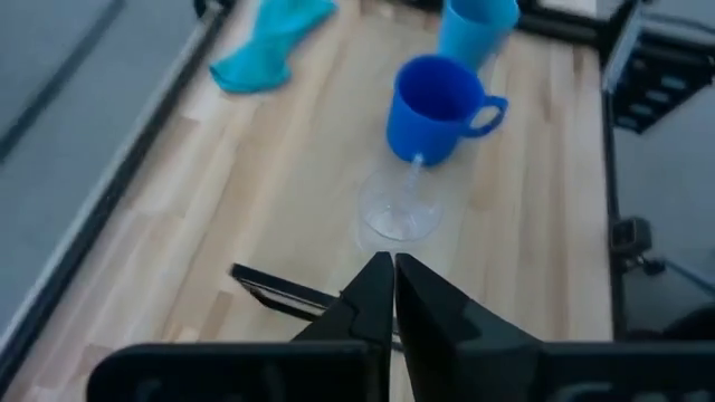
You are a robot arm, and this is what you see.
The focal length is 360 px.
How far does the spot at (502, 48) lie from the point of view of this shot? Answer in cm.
71.4 centimeters
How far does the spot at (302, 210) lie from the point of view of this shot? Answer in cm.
38.7 centimeters
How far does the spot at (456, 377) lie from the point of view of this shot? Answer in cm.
5.7 centimeters
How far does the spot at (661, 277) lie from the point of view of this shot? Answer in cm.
140.4 centimeters
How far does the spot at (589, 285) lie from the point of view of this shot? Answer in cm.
53.1 centimeters
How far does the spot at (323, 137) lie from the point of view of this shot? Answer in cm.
42.4 centimeters
